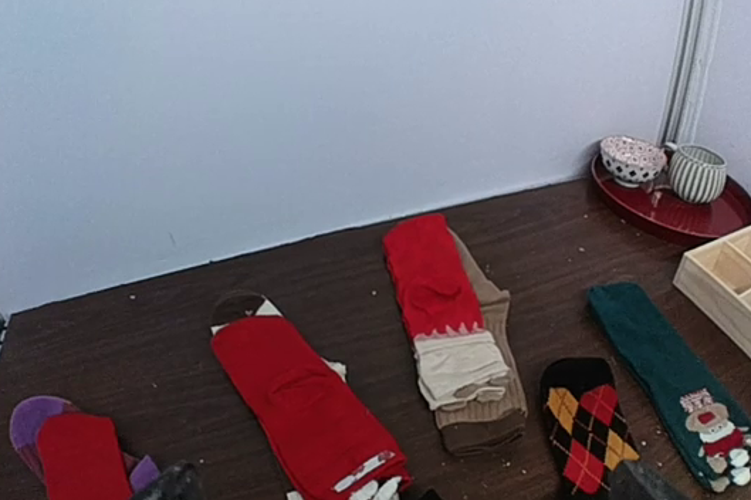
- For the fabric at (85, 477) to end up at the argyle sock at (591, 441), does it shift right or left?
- right
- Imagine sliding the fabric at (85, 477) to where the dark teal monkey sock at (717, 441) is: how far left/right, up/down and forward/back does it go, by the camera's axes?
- right by 56.4 centimetres, up by 2.0 centimetres and forward by 3.5 centimetres
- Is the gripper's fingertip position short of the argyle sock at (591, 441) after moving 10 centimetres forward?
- yep
